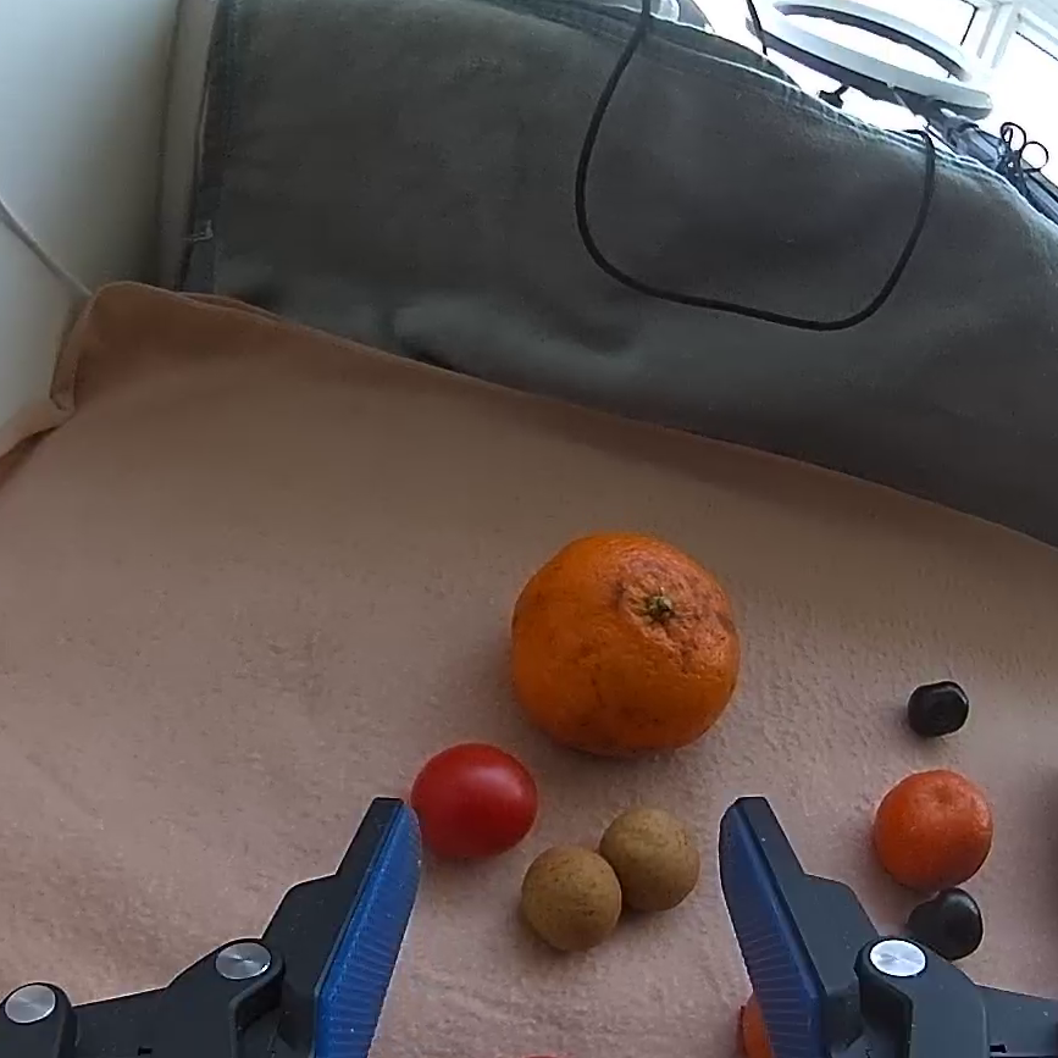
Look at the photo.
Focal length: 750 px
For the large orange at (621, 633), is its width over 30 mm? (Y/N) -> Y
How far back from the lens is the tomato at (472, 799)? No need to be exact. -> 19 cm
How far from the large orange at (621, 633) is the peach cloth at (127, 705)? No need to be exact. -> 15 cm
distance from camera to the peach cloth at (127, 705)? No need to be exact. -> 19 cm
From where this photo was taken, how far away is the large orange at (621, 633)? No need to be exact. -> 21 cm
